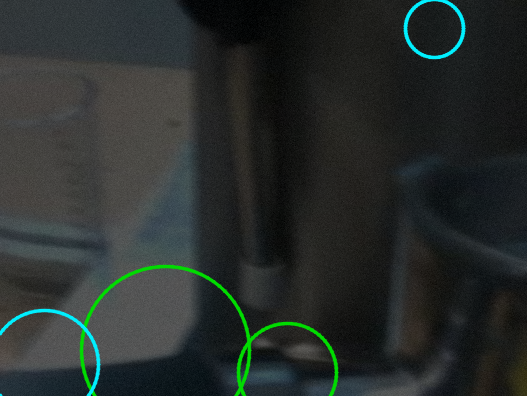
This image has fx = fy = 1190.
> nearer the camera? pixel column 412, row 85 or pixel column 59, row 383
pixel column 59, row 383
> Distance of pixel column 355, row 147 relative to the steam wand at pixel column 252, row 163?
3.0 centimeters
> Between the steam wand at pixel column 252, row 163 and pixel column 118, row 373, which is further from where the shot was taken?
the steam wand at pixel column 252, row 163
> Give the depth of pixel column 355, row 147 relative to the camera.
34.9 centimeters
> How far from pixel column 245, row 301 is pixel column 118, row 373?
20.1 centimeters
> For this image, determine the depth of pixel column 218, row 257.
38.0 centimeters
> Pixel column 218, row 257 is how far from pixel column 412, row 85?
8.7 centimeters
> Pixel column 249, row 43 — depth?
33.3 centimeters
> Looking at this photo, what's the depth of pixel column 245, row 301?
37.0 centimeters
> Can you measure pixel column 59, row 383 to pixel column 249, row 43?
18.4 centimeters
